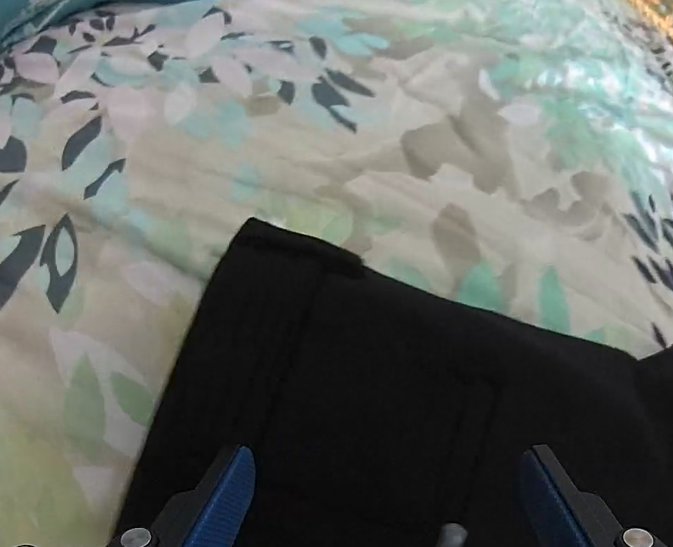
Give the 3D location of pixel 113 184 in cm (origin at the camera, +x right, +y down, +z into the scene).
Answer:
(-11.4, -4.8, 20.0)

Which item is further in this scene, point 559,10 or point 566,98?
point 559,10

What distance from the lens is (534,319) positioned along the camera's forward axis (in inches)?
8.85

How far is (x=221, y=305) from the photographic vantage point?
0.14 m

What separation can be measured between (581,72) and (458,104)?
0.729ft

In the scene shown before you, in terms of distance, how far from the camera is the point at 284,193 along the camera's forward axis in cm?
22.2

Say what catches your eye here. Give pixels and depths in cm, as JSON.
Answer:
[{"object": "floral cover", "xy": [362, 103], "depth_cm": 27.2}]

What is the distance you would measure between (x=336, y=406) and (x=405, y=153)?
17.8 centimetres

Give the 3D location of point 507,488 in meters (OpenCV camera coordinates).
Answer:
(0.061, 0.077, 0.134)

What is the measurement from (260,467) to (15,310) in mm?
138

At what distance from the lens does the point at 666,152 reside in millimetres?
384

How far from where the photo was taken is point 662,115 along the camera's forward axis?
42.6cm

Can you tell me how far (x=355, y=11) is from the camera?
0.32 metres

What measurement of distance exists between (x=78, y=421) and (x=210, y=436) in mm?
75

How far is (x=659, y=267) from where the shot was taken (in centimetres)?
29.1

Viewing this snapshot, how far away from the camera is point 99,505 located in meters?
0.13

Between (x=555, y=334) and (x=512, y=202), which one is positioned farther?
(x=512, y=202)

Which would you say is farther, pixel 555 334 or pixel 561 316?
pixel 561 316
